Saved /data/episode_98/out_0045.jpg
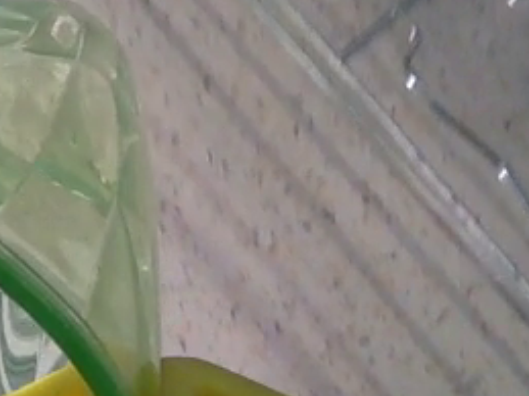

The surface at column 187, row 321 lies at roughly 313mm from the camera.
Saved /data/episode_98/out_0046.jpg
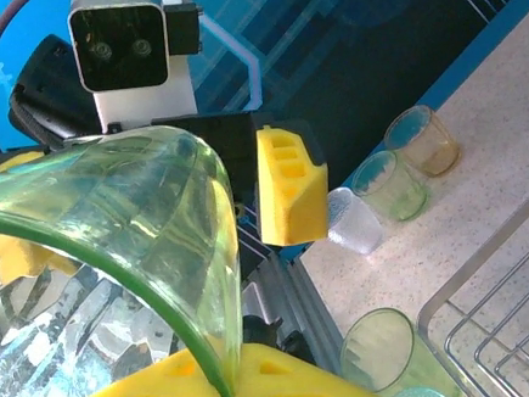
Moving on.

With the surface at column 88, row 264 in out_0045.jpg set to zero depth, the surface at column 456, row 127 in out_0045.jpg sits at 223mm.
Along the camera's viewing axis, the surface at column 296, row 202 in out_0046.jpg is 186mm out.
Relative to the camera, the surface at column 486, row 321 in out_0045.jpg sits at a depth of 314mm.
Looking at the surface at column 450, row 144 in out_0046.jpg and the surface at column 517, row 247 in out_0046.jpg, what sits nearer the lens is the surface at column 517, row 247 in out_0046.jpg.
